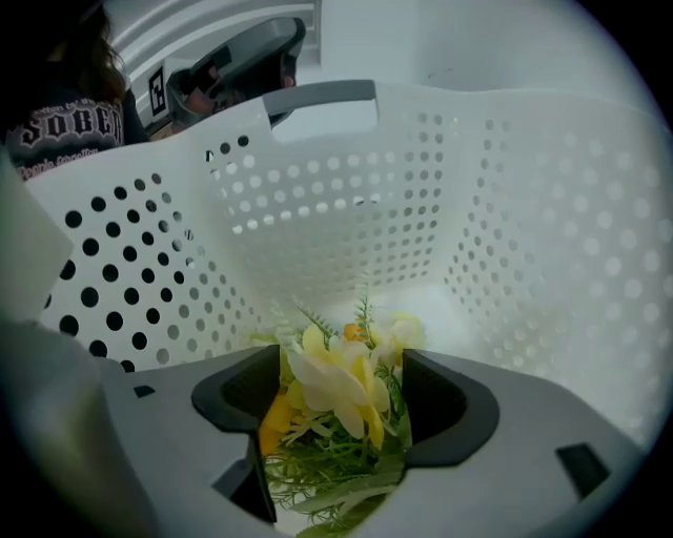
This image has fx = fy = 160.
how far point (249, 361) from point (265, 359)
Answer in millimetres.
About 9mm.

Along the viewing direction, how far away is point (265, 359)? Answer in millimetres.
About 65mm.

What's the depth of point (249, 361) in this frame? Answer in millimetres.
About 57mm.

